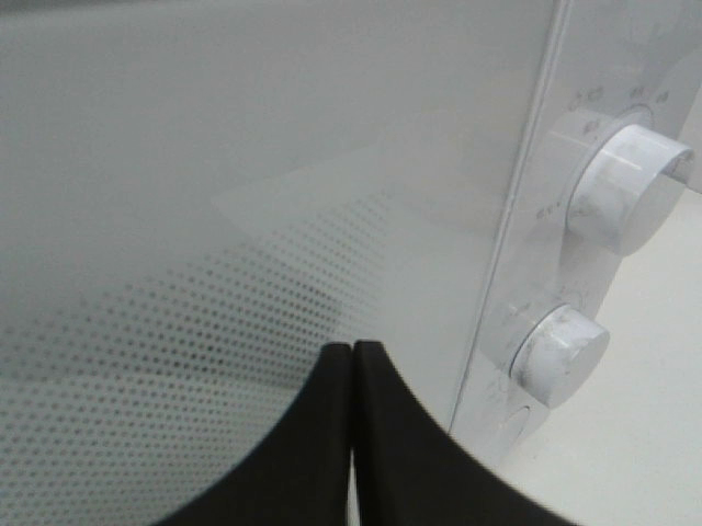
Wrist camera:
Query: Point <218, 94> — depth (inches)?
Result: 3.3
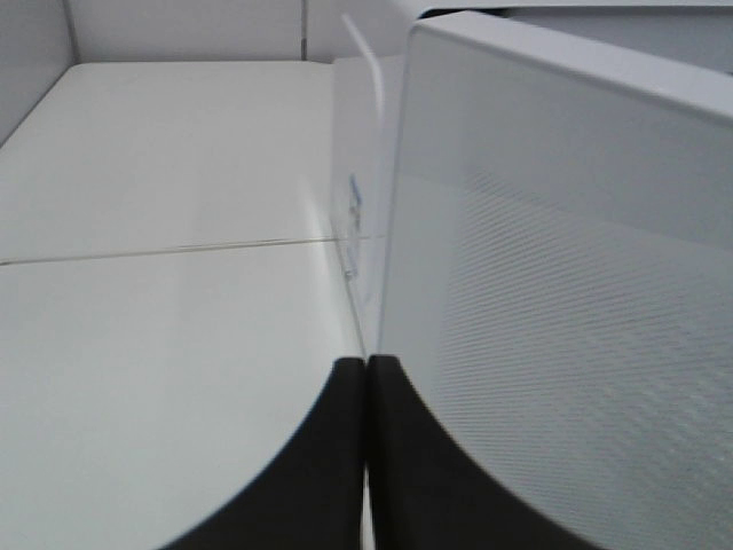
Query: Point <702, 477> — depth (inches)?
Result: 7.4
